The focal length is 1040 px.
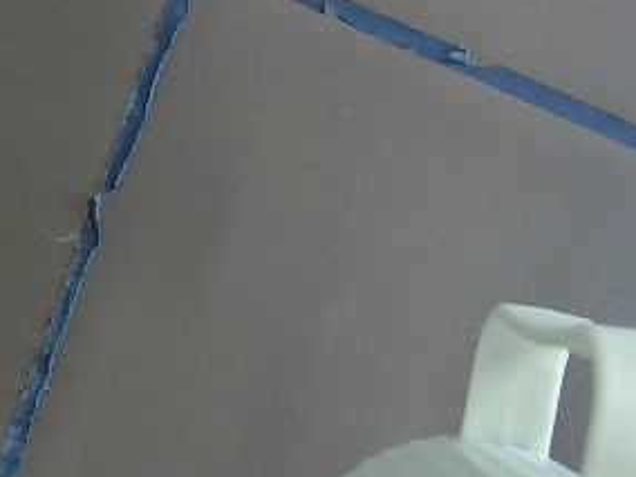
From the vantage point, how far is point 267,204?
42.7 cm

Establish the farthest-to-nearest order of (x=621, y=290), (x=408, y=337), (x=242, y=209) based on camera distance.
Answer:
(x=621, y=290)
(x=408, y=337)
(x=242, y=209)

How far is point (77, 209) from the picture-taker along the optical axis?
0.402 m

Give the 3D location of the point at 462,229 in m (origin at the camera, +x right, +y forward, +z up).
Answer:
(0.062, 0.457, 0.004)

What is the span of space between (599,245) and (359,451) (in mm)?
142

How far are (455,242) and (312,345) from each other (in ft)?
0.253

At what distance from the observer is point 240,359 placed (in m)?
0.429

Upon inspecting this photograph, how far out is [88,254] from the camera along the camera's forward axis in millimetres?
405

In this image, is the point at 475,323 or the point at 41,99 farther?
the point at 475,323

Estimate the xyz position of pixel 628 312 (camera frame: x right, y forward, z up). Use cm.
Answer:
(14.0, 48.8, -3.4)

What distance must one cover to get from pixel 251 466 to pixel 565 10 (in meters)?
0.238

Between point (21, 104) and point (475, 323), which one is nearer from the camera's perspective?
point (21, 104)

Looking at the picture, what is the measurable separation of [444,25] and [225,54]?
0.315 feet

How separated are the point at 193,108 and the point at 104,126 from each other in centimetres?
3.7

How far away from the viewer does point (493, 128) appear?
0.458m

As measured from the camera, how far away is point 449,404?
0.463 m

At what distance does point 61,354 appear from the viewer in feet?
1.327

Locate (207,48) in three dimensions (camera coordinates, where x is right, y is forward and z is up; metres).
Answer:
(-0.044, 0.413, 0.076)

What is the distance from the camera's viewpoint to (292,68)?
426 mm

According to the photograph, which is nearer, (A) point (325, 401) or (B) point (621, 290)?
(A) point (325, 401)

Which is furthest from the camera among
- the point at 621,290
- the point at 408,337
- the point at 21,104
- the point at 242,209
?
the point at 621,290

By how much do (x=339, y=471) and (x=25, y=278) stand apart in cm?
15.7

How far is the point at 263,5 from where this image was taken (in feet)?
1.376
